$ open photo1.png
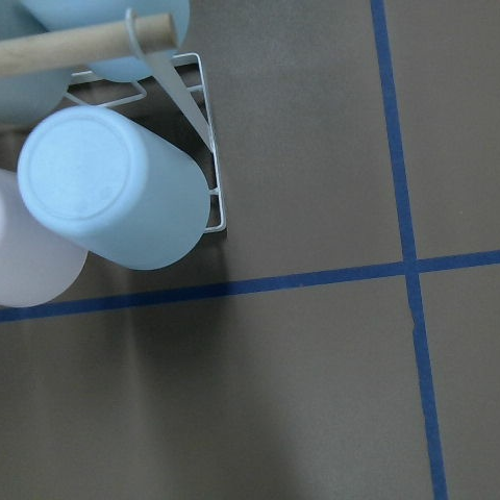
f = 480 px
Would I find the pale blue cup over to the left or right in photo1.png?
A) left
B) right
A)
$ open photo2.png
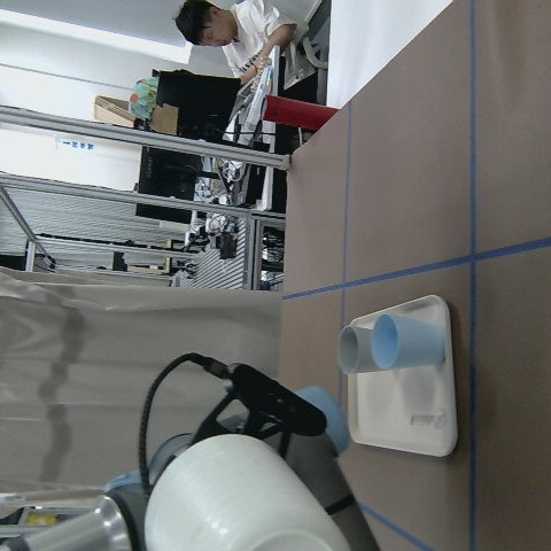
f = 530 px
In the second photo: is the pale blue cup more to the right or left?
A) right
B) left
A)
